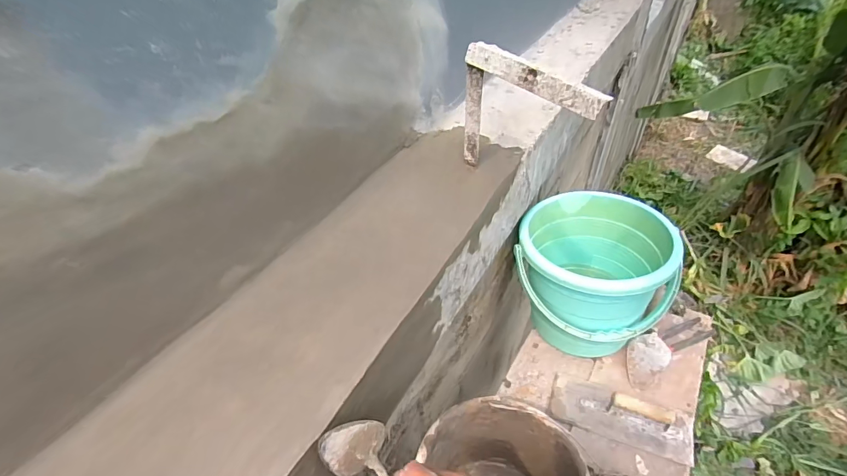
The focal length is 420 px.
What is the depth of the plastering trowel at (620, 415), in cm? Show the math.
Endpoints: (551, 392), (693, 443)
True size: about 29.9 cm
Size in the image = sqrt((693 - 551)^2 + (443 - 392)^2) = 151 px
Distance = focal length * true size / size in the image = 420 * 29.9 / 151 = 83.2 cm
